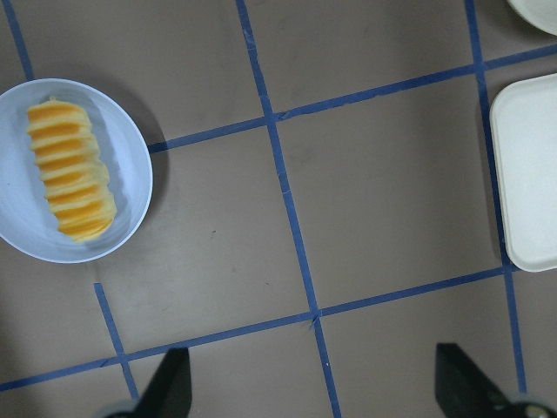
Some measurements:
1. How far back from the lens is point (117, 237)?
roughly 465 millimetres
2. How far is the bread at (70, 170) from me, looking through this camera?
roughly 422 millimetres
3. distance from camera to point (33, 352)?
roughly 502 millimetres
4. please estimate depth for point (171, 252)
roughly 482 millimetres
